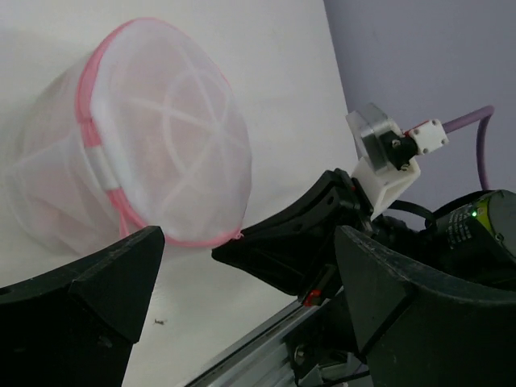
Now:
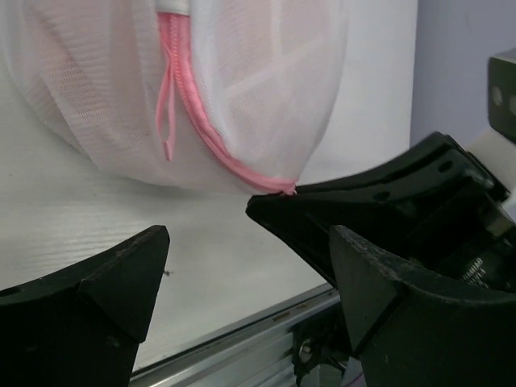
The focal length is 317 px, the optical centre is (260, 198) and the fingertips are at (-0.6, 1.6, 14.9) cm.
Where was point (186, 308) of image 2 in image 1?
[183, 345]
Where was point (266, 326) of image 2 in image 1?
[262, 341]
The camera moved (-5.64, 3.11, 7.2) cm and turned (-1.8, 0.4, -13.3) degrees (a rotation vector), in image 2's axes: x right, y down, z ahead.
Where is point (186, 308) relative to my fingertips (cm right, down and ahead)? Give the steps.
Match in image 1: (183, 345)
Lens distortion: small
Without the rotation = (183, 345) rotated by (1.8, -0.4, 13.3) degrees = (151, 312)
Shift in x = 151 - 186 = -35 px
Pixels from centre = 151 - 260 = -109 px
Depth = (focal length × move right - pixels from centre × move ahead) / shift = (317 × (-5.64) - (-109) × 7.2) / (-35) = (-1787.88 - (-784.8)) / (-35) = -1003.08 / (-35) = 28.7 cm
Right of the camera = (x - centre x) × depth / focal length = (186 - 260) × 28.7 / 317 = -6.7 cm
Down from the camera = (y - centre y) × depth / focal length = (308 - 198) × 28.7 / 317 = 10.0 cm
From the fingertips = (right, down, depth) - fingertips = (-6.7, 10.0, 28.7) - (-0.6, 1.6, 14.9) = (-6.1, 8.4, 13.8) cm
Is that point where the fingertips would close? no
